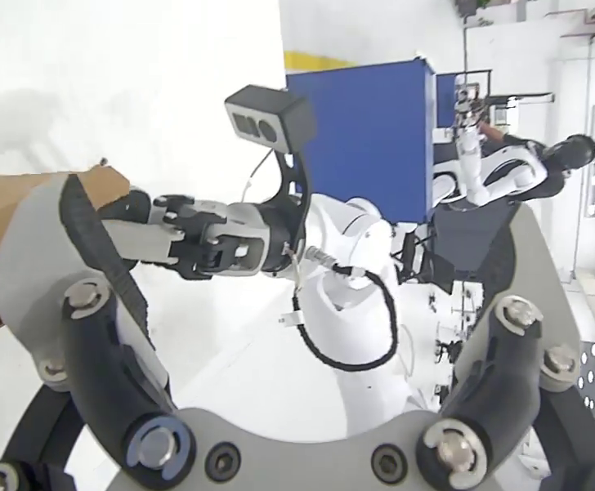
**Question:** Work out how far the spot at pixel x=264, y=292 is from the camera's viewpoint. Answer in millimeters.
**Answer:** That's 664 mm.

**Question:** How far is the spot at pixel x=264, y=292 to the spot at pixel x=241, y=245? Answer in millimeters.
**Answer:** Looks like 385 mm.

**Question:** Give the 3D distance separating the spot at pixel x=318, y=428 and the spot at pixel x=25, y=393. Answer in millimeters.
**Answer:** Close to 2827 mm.

